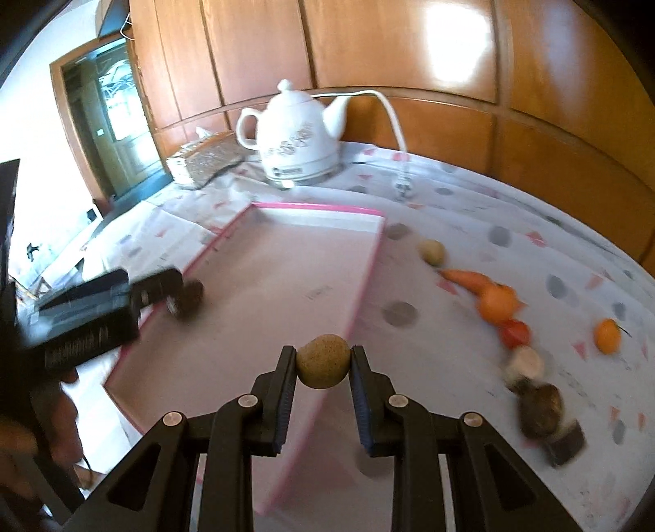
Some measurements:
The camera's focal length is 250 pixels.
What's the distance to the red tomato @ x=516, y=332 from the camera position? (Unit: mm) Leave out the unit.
162
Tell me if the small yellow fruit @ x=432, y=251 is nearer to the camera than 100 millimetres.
No.
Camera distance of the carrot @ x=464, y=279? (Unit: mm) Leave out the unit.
220
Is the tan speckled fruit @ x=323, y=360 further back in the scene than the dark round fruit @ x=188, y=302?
No.
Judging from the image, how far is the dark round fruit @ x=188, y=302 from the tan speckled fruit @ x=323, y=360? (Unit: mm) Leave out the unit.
177
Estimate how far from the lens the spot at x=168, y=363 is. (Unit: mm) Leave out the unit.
199
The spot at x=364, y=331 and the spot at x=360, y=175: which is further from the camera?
spot at x=360, y=175
